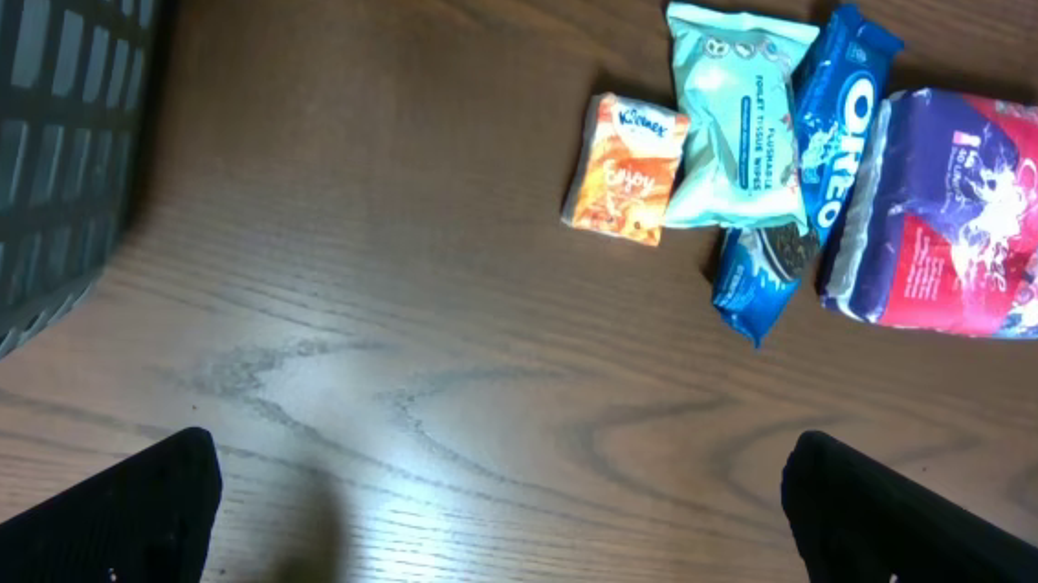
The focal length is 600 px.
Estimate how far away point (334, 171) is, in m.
0.32
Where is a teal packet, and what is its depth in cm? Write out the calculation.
Location: (739, 50)
Opposite edges: (734, 227), (743, 13)
Size in the image = sqrt((743 - 734)**2 + (227 - 13)**2) = 214 px
Physical size ~ 11.8 cm
Depth = focal length * physical size / size in the image = 600 * 11.8 / 214 = 33.1 cm
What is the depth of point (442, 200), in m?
0.33
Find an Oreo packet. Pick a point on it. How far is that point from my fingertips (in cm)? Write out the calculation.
Where the fingertips would meet: pixel (492, 465), depth ~ 9.5 cm
Oreo packet: pixel (842, 77), depth ~ 32.6 cm
Ahead = object depth - fingertip depth = 32.6 - 9.5 = 23.1 cm
Right of the fingertips ~ 19.1 cm
Down from the fingertips ~ -13.1 cm
Total distance = sqrt(ahead**2 + right**2 + down**2) = sqrt(23.1**2 + 19.1**2 + (-13.1)**2) = 32.7 cm
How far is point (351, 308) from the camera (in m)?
0.33
